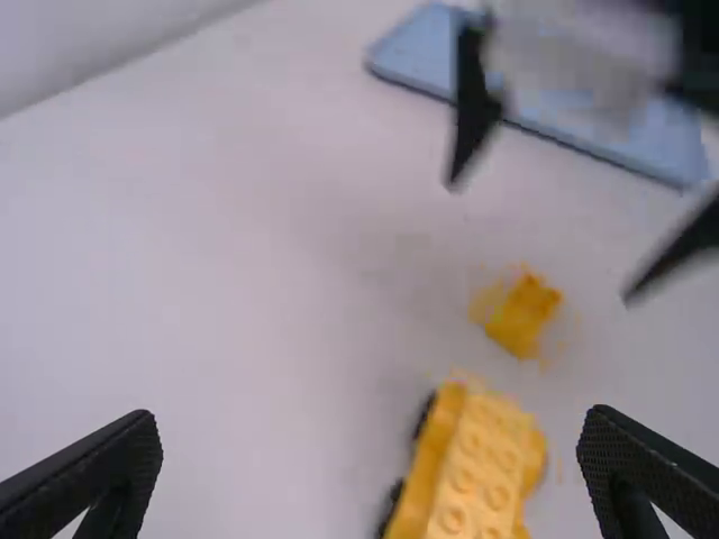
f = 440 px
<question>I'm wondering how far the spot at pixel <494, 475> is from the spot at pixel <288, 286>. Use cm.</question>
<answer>15.9 centimetres.</answer>
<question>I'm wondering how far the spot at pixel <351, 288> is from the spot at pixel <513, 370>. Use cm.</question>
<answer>11.2 centimetres.</answer>
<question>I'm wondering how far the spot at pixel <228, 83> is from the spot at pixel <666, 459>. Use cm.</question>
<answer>45.4 centimetres.</answer>
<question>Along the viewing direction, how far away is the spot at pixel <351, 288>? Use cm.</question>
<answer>28.5 centimetres.</answer>
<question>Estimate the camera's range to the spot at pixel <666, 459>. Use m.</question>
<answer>0.068 metres.</answer>
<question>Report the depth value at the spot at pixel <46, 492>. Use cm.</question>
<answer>6.3 centimetres.</answer>
